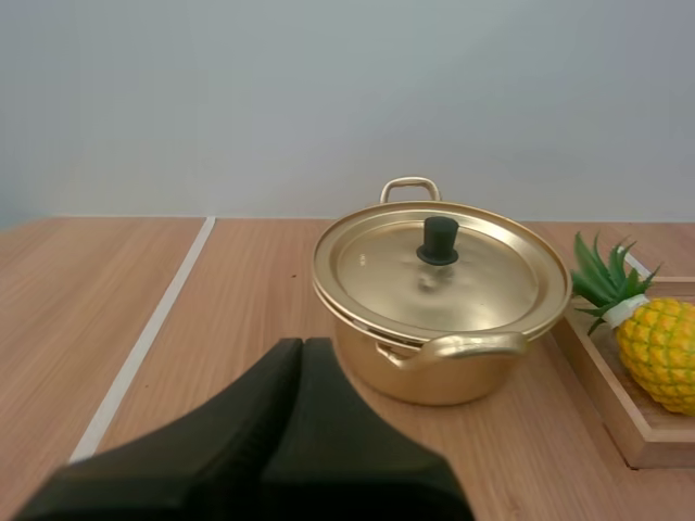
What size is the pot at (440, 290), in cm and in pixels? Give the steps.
True span ≈ 16.4 cm
Edge pixels: (345, 217), (516, 364)
Apparent span = √((516 − 345)² + (364 − 217)²) = 225 px
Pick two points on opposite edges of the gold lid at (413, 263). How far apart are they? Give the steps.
True span ≈ 16.8 cm
Edge pixels: (333, 224), (548, 329)
Apparent span = √((548 − 333)² + (329 − 224)²) = 239 px
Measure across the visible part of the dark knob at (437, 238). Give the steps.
True span ≈ 3.2 cm
Edge pixels: (437, 216), (437, 265)
Apparent span = 265 − 216 = 49 px
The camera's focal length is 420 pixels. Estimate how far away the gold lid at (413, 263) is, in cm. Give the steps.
Distance from the camera = focal length × true span ÷ apparent span = 420 × 16.8 ÷ 239 = 29.5 cm
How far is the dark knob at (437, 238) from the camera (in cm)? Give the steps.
Distance from the camera = focal length × true span ÷ apparent span = 420 × 3.2 ÷ 49 = 27.4 cm
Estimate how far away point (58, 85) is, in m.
0.415
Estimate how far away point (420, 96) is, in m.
0.426
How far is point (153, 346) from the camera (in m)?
0.317
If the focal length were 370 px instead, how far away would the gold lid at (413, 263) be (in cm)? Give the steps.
Distance from the camera = focal length × true span ÷ apparent span = 370 × 16.8 ÷ 239 = 26.0 cm
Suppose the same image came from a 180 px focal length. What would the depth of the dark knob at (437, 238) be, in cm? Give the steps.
Distance from the camera = focal length × true span ÷ apparent span = 180 × 3.2 ÷ 49 = 11.8 cm
